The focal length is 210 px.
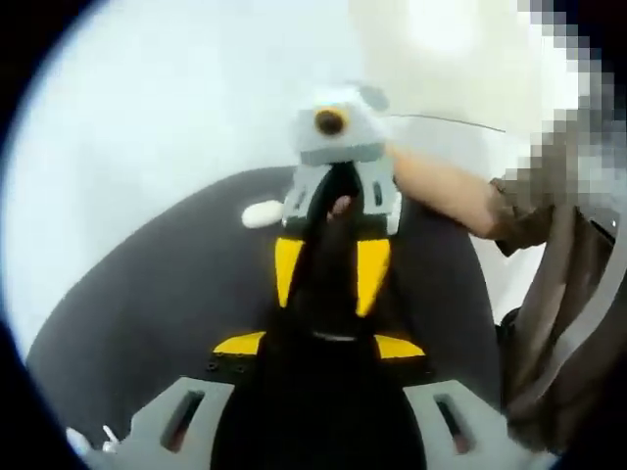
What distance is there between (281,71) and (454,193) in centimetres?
61.2

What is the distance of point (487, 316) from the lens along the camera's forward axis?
11.7 cm

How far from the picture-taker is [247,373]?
0.217 ft

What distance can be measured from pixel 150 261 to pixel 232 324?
0.221 m

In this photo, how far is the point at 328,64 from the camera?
43.5 cm

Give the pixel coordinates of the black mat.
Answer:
[146,312]

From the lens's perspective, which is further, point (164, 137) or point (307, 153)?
point (164, 137)

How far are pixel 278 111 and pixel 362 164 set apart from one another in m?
0.560

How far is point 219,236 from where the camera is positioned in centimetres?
27.9

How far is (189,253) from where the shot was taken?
251 mm

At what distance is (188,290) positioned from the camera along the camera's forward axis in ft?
0.607

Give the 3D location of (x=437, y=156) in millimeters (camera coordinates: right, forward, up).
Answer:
(344, 497, 251)

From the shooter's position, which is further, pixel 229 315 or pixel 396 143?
pixel 396 143

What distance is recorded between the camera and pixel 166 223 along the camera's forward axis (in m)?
0.381

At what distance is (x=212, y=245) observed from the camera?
26.0cm

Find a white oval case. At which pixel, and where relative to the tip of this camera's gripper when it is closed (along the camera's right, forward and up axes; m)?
(260, 212), offset (-0.080, 0.153, 0.091)

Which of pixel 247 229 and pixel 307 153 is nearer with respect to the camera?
pixel 307 153

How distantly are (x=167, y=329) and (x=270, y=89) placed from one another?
691 mm

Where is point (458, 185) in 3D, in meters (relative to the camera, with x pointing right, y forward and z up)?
(0.181, 0.220, 0.074)
